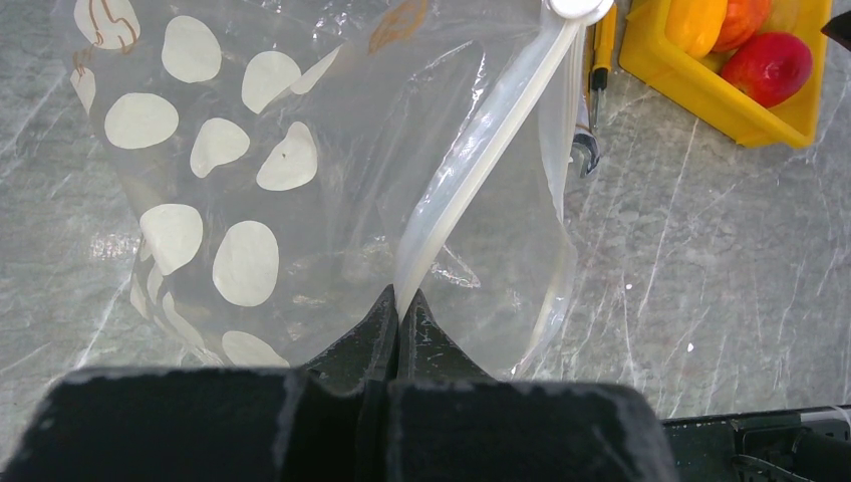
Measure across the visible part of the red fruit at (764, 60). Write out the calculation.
Actual size ~ 7.4 cm
Edges: (744, 44), (798, 89)
Size in pixels = sqrt((798 - 744)**2 + (89 - 44)**2) = 70 px
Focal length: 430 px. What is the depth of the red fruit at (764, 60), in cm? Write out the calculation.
Depth = focal length * actual size / size in pixels = 430 * 7.4 / 70 = 45.5 cm
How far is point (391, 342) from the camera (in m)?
0.095
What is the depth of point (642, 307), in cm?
44.3
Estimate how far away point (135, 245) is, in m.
0.286
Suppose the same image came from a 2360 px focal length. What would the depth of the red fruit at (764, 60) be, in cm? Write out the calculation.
Depth = focal length * actual size / size in pixels = 2360 * 7.4 / 70 = 249.5 cm
